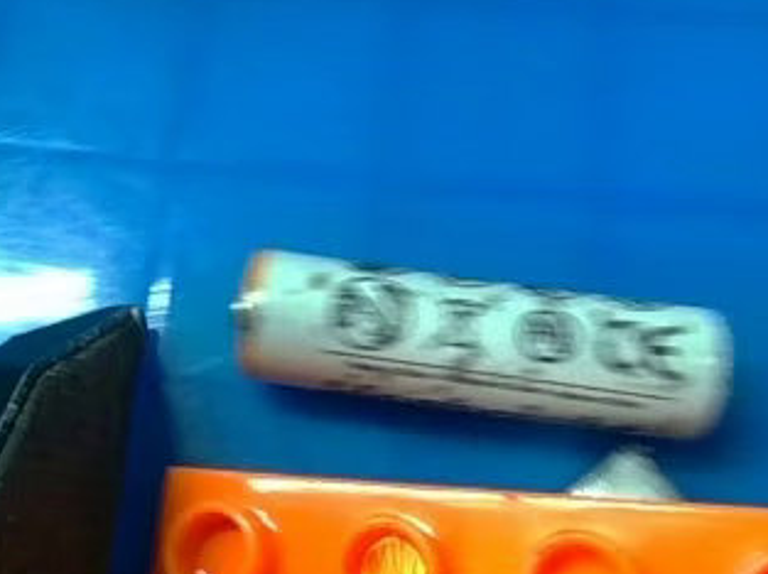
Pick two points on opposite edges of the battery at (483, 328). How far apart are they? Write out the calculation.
True span ≈ 1.3 cm
Edges: (472, 411), (490, 283)
Apparent span = √((490 - 472)² + (411 - 283)²) = 129 px
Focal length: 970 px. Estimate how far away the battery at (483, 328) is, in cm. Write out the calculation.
Depth = focal length · true span / apparent span = 970 · 1.3 / 129 = 9.8 cm
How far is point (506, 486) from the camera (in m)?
0.100
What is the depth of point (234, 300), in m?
0.107
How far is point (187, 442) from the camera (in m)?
0.102
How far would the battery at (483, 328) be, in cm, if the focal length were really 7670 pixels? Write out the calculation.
Depth = focal length · true span / apparent span = 7670 · 1.3 / 129 = 77.3 cm
